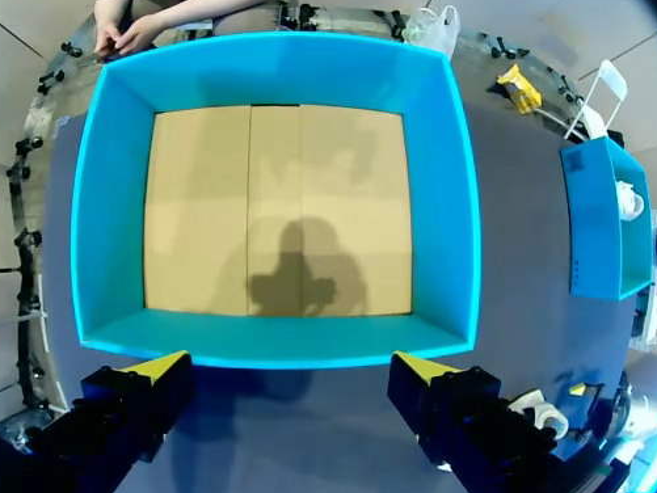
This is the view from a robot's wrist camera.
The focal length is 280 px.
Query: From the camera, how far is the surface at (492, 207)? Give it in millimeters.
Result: 385 millimeters.
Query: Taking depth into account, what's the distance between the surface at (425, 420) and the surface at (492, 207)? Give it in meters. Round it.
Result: 0.40 meters.
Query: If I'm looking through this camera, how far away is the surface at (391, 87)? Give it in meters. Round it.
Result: 0.29 meters.
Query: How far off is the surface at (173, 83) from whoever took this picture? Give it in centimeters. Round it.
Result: 25 centimeters.
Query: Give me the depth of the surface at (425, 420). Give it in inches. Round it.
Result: 3 inches.
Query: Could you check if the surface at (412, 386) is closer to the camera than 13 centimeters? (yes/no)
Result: Yes.
